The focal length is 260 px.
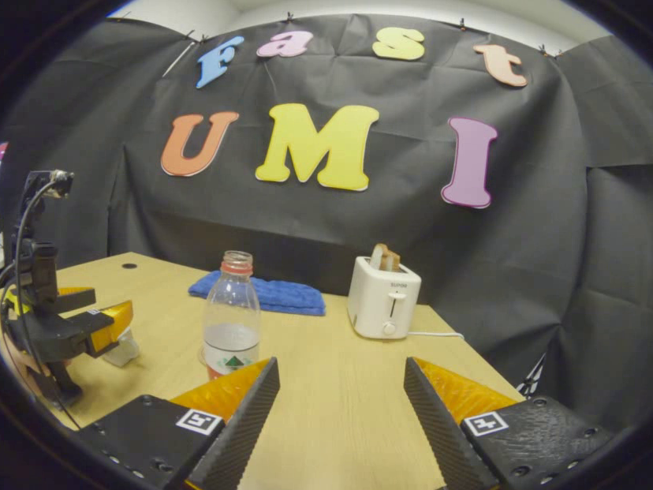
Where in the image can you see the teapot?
[123, 349]

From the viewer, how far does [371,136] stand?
0.67 meters

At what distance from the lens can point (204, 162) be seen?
2.626 feet

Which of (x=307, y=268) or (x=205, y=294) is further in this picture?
(x=307, y=268)

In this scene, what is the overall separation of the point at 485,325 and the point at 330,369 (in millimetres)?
513

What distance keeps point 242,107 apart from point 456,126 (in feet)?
2.42

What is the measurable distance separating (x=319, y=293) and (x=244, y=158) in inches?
21.79

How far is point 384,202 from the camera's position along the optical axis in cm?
68.2

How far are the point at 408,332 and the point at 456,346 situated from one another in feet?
0.41

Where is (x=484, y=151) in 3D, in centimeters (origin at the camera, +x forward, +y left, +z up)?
(54.9, -42.7, 29.7)

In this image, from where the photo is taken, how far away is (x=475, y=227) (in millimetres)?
615

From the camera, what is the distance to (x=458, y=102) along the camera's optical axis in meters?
0.59

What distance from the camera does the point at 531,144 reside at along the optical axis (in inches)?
19.97

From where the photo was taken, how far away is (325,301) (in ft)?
2.39

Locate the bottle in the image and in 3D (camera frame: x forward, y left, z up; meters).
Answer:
(232,323), at (0.221, 0.092, -0.085)

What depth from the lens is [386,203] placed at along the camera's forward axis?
680mm

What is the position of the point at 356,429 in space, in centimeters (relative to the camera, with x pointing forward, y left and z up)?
(23.1, -3.1, -26.0)

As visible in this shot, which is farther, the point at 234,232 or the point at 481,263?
the point at 234,232
